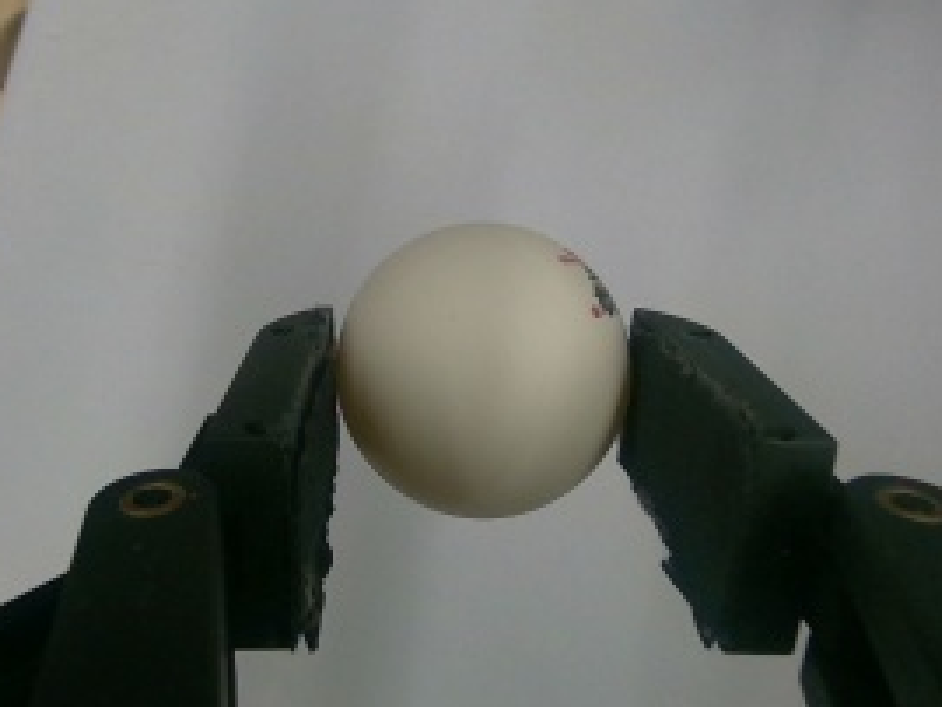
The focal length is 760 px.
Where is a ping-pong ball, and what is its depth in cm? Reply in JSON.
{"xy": [481, 365], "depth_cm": 8.0}
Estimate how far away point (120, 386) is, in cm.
31.1
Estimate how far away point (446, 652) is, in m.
0.263
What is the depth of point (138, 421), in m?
0.306
